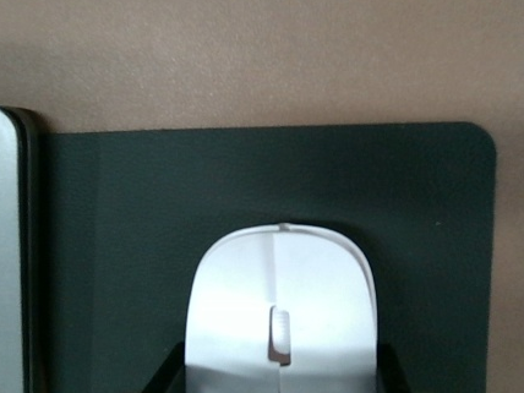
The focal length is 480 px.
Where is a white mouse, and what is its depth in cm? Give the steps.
Location: (280, 333)
Endpoints: (185, 358), (376, 358)
Size in pixels = 376 - 185 = 191 px
Physical size ~ 5.5 cm
Depth = focal length * physical size / size in pixels = 480 * 5.5 / 191 = 13.8 cm
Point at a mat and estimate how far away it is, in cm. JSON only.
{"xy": [432, 223], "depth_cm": 15.3}
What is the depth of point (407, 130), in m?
0.149
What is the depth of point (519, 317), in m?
0.158
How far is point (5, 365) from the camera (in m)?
0.163
